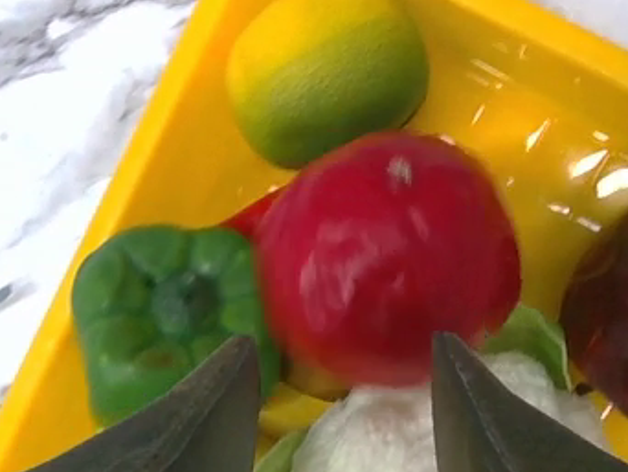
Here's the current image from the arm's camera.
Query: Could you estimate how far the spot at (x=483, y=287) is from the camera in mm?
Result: 191
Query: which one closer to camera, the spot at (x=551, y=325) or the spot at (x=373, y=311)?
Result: spot at (x=373, y=311)
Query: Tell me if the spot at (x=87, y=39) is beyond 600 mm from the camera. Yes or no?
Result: No
